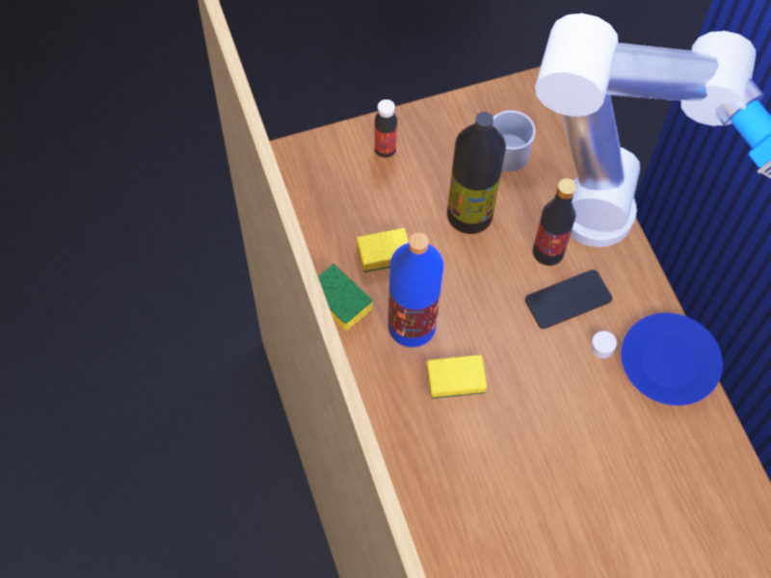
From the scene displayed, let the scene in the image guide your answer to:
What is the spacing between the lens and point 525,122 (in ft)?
7.418

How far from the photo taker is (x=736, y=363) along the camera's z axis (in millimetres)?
2811

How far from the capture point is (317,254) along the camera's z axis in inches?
86.37

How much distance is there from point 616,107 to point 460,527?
186.7cm

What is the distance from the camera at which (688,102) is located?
6.629 feet

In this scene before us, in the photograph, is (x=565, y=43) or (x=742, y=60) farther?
(x=742, y=60)

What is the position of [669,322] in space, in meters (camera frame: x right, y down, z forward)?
(0.512, 0.060, 2.125)

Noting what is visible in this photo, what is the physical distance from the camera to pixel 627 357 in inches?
82.30

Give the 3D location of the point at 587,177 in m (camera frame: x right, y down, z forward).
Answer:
(0.355, -0.196, 2.072)

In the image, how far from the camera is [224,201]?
10.870 feet

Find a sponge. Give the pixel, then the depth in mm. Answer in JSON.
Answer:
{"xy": [456, 377], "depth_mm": 2057}

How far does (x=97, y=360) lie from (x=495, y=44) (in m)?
1.515

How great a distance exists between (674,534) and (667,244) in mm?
1185

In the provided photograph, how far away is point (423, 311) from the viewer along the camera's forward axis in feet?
6.510

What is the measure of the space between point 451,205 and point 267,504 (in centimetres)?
109.6

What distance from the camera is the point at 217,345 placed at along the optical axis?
3.113 metres

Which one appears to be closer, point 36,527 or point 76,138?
point 36,527

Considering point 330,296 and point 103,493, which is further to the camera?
point 103,493
